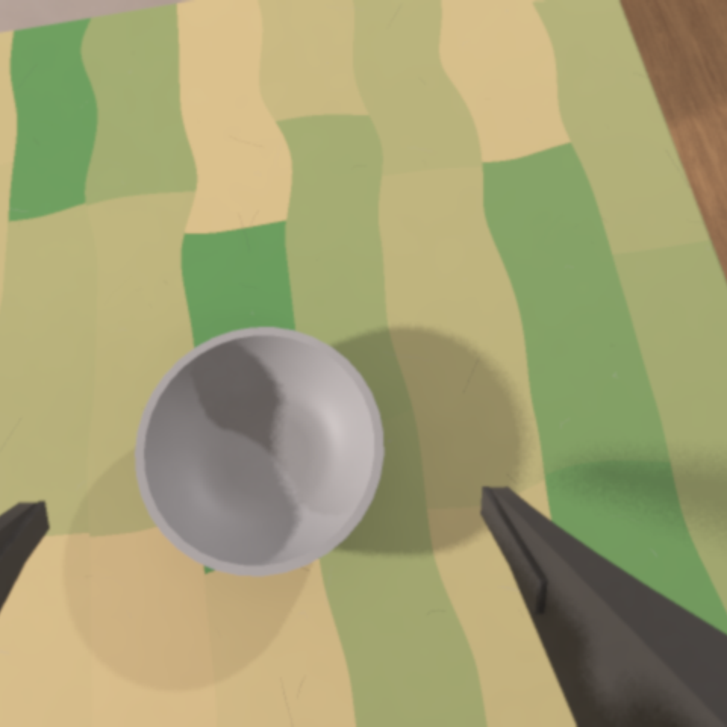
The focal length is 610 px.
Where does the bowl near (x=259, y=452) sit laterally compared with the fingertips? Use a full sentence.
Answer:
The lateral shift required before the jaws line up with the bowl near (x=259, y=452) is 5 mm to the left.
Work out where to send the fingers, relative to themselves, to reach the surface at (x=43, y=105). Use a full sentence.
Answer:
The end effector reaches the surface at (x=43, y=105) with its fingertips after moving 110 mm to the left, 109 mm up and 178 mm forward.
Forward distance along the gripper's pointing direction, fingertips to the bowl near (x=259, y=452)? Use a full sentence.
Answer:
Along the tool axis, the bowl near (x=259, y=452) sits beyond the tool tip by 69 mm.
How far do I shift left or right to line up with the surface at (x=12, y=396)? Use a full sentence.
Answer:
The left/right displacement of the surface at (x=12, y=396) relative to the tool tip is 103 mm to the left.
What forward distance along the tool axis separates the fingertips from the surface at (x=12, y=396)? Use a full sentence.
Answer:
The approach depth from the fingertips to the surface at (x=12, y=396) is about 95 mm.
